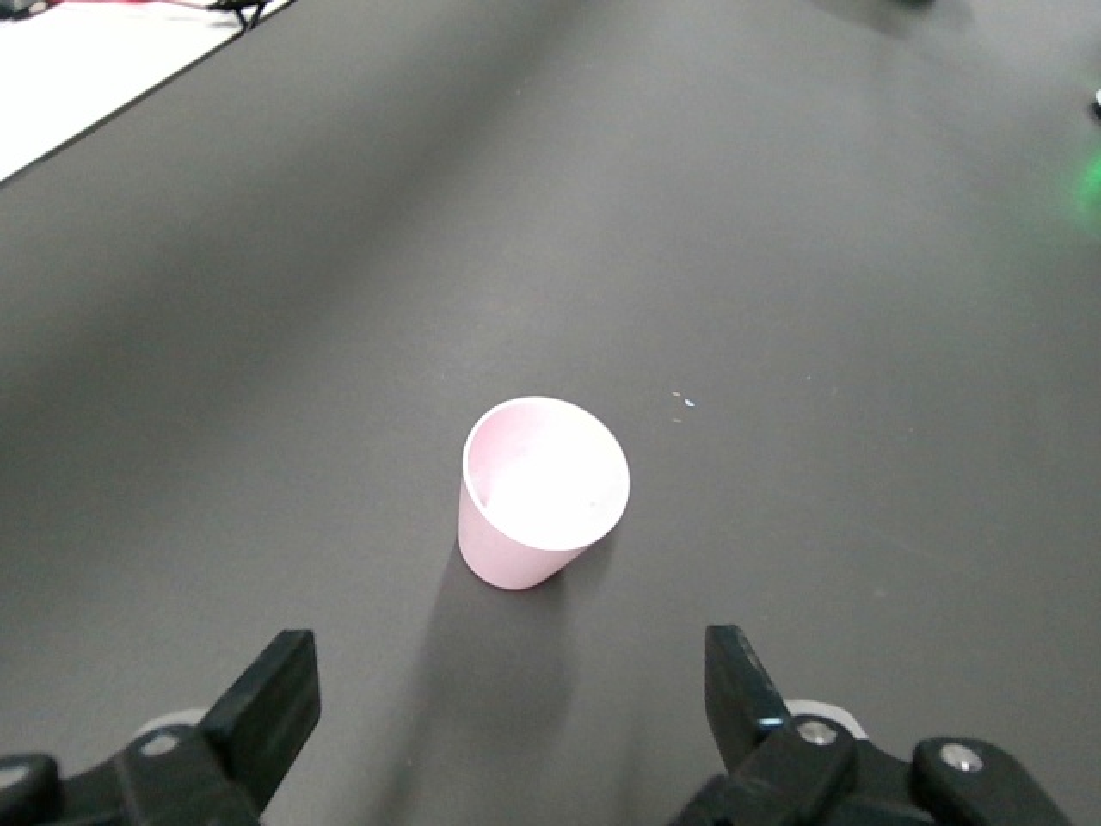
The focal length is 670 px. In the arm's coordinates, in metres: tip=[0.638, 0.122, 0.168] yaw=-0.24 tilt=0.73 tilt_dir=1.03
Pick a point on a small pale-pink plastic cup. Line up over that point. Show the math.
Small pale-pink plastic cup: pixel (542, 491)
Going straight down, the gripper lands at: (443, 763)
Error right in the image ≈ 0.040 m
Error up in the image ≈ 0.128 m
Image right, in the arm's axes = (cos(yaw), sin(yaw)) = (cos(-0.24), sin(-0.24)) = (0.971, -0.238)
Image up, in the arm's axes = (-sin(yaw), cos(yaw)) = (0.238, 0.971)
Move = error right · image right + error up · image up = 0.040 · (0.971, -0.238) + 0.128 · (0.238, 0.971) = (0.069, 0.115) m
New position = tip + move = (0.638, 0.122) + (0.069, 0.115) = (0.707, 0.237) m
Distance to move = √(0.069² + 0.115²) = 0.134 m
Already lined up (within 0.02 m)? 0.134 ≥ 0.02, so no
